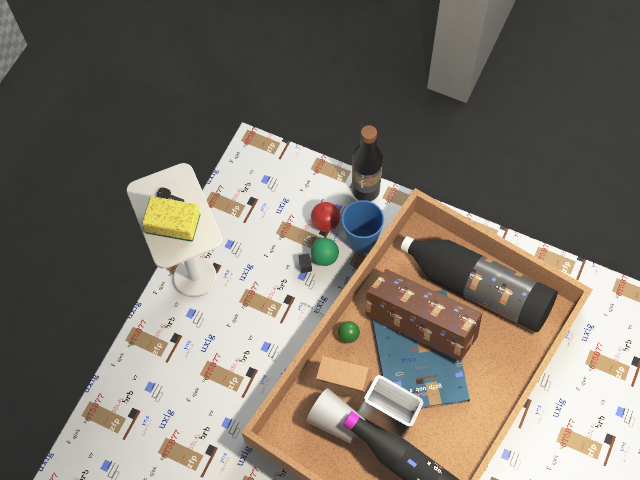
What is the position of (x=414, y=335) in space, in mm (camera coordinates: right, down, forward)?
(180, 182, 1871)

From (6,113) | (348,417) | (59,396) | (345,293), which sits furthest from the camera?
(6,113)

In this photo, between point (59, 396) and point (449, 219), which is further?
point (59, 396)

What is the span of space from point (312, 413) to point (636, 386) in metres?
0.626

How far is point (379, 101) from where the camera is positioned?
323.2 cm

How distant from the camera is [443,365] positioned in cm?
188.3

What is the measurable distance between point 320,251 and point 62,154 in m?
1.504

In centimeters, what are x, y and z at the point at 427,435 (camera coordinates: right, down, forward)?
(20.2, 36.7, 184.1)

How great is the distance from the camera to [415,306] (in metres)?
1.846

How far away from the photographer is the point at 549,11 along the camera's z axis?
11.075 ft

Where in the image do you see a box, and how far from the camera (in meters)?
(423,314), 1.832 meters

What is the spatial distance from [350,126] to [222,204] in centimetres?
121.2

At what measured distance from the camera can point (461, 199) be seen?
121.03 inches

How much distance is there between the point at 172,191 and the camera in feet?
5.720

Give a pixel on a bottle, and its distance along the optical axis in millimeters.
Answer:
(367, 166), 1923 millimeters

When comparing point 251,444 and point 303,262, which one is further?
point 303,262

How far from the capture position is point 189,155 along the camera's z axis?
3.157 metres

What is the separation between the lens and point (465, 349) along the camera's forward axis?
1834 millimetres

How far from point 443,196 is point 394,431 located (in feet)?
4.575
